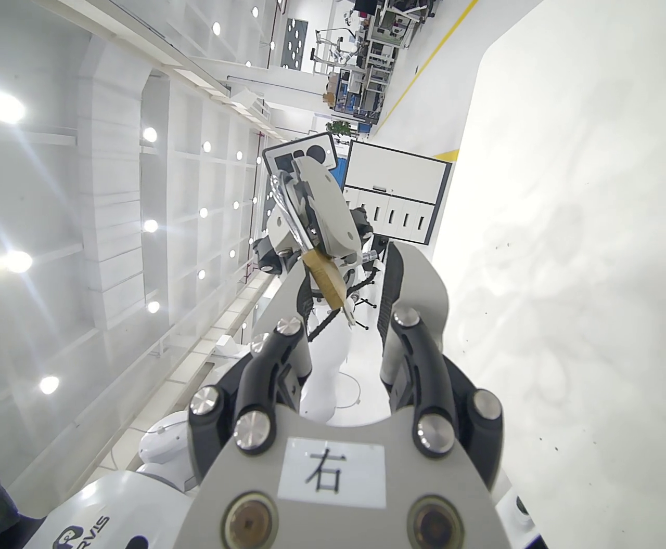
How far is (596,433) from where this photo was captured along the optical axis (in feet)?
0.64

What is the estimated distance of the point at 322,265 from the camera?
177 mm

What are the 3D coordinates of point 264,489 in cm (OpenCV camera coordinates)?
(-1.8, 5.8, 5.8)

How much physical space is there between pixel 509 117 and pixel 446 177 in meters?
1.90

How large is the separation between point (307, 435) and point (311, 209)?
16.6 cm

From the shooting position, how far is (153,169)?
4496 mm

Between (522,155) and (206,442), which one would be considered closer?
(206,442)

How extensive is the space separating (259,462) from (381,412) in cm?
304.4

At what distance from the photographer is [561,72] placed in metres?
0.28

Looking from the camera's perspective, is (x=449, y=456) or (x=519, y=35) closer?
(x=449, y=456)

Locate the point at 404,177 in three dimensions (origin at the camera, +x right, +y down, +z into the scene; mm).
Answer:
(574, -675, 2077)

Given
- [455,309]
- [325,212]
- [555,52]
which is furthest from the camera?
[455,309]

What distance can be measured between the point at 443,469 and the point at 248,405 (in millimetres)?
59

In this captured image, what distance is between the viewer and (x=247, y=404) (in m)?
0.08

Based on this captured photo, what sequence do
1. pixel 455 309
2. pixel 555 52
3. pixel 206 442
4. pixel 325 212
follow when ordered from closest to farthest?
1. pixel 206 442
2. pixel 325 212
3. pixel 555 52
4. pixel 455 309

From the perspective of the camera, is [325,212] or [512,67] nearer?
[325,212]

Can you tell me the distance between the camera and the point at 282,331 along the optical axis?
0.340ft

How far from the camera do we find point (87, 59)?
116.93 inches

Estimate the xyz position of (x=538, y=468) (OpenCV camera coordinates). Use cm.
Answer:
(21.4, 22.5, 23.9)

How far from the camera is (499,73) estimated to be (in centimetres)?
41.2

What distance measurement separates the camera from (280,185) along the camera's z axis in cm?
22.3

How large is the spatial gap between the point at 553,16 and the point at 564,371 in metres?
0.44

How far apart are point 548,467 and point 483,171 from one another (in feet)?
1.38
